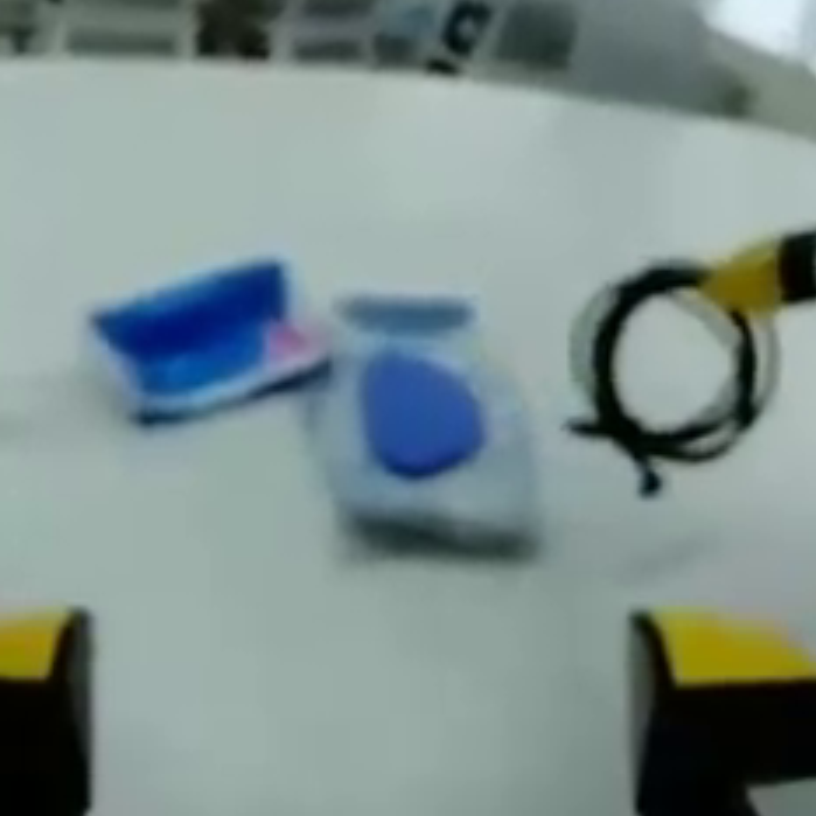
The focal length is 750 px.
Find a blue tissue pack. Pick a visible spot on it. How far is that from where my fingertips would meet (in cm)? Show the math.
Where the fingertips would meet: pixel (344, 598), depth: about 12.4 cm
Blue tissue pack: pixel (204, 344), depth: about 44.2 cm
Ahead = object depth - fingertip depth = 44.2 - 12.4 = 31.8 cm
Right of the fingertips: about -9.0 cm
Down from the fingertips: about -3.0 cm
Distance = sqrt(ahead^2 + right^2 + down^2) = sqrt(31.8^2 + (-9.0)^2 + (-3.0)^2) = 33.2 cm
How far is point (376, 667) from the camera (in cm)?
29.1
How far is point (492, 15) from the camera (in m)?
2.514
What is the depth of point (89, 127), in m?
0.783
